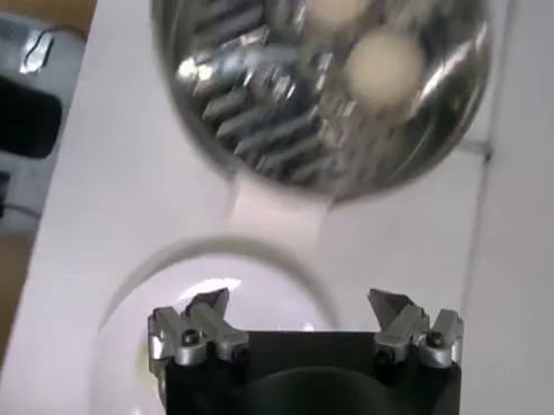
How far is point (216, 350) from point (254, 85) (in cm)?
29.2

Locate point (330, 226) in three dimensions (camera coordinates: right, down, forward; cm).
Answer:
(7.3, 2.6, 50.9)

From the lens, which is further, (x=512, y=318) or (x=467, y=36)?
(x=512, y=318)

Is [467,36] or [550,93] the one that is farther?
[550,93]

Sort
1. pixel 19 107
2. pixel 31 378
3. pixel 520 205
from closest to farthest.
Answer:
pixel 31 378 → pixel 520 205 → pixel 19 107

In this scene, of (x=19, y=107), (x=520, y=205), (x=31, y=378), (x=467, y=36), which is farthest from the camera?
(x=19, y=107)

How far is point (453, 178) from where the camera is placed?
1.760 ft

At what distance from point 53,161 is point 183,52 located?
2.563 ft

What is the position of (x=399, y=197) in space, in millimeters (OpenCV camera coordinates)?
(176, -14, 525)

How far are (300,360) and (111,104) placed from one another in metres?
0.453

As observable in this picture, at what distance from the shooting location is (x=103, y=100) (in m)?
0.485

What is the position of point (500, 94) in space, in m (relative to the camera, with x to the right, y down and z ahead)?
(0.337, -0.171, 0.548)

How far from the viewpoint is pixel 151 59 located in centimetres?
49.4

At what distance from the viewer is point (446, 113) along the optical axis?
1.077ft

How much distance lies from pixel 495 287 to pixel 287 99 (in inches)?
15.88

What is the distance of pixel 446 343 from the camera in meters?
0.147

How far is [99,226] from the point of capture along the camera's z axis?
1.553 ft

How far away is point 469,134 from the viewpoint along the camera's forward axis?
54.2cm

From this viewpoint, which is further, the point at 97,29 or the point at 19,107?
the point at 19,107

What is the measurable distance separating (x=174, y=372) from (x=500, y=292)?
52.9 centimetres

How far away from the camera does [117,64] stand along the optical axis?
1.607 feet

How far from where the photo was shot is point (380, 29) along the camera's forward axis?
36.5cm

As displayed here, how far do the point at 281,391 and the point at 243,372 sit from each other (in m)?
0.018
